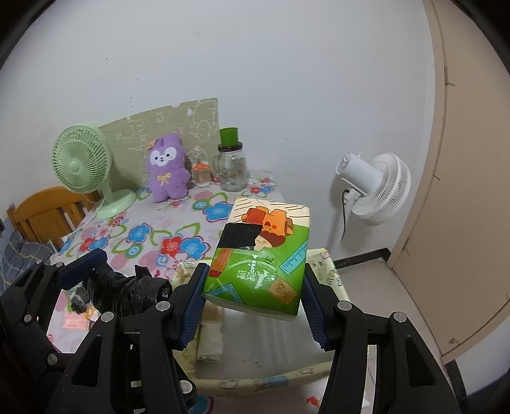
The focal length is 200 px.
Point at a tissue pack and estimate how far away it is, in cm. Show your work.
Position in the image: (259, 254)
Edges: (216, 247), (304, 265)
Size in the image = √((304 - 216)² + (265 - 247)²) = 90 px
True size ≈ 5.1 cm
Distance = focal length · true size / size in the image = 200 · 5.1 / 90 = 11.3 cm
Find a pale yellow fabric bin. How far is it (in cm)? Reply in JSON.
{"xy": [265, 373], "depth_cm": 19.0}
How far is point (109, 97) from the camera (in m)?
0.45
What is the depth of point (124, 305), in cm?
10.4
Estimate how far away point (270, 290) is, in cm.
9.6
